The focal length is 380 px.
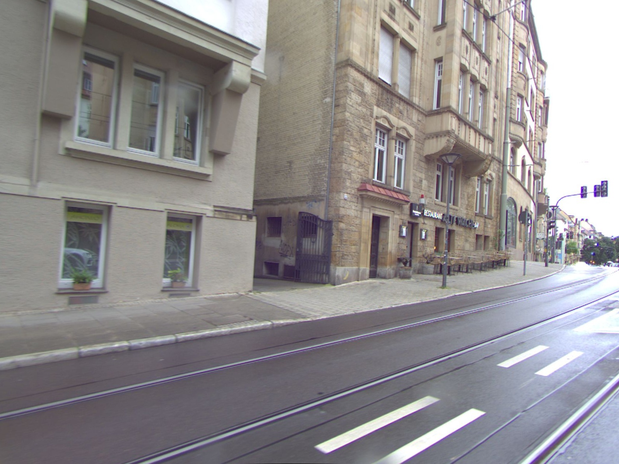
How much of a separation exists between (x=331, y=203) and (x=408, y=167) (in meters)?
5.03

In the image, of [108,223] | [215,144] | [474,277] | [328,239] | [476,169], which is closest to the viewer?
[108,223]

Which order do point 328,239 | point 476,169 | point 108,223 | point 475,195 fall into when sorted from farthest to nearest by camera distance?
1. point 475,195
2. point 476,169
3. point 328,239
4. point 108,223

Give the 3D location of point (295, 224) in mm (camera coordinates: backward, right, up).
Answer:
(-13627, -514, 245)

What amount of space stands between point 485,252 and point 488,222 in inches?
192

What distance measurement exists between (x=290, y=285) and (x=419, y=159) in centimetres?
874

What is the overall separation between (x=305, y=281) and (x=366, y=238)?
2687 mm

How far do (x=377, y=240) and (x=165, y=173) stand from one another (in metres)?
8.71

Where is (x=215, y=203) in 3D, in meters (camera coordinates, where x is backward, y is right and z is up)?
(-9.34, -2.33, 0.68)

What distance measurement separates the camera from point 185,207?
8.77 metres

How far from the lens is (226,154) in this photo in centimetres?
960

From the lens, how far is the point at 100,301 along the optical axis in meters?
7.58

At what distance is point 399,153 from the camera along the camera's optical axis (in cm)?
1576

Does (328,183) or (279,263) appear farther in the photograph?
(279,263)

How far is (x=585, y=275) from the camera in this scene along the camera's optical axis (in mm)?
17161

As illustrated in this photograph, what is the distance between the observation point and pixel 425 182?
55.5 feet

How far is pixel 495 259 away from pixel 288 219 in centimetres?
1520

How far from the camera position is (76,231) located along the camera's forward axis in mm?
7893

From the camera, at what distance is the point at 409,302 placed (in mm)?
9349

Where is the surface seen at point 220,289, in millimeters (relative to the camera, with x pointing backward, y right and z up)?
(-9401, -2227, -1374)

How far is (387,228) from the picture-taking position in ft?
47.9

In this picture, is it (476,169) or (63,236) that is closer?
(63,236)

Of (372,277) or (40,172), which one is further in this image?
(372,277)
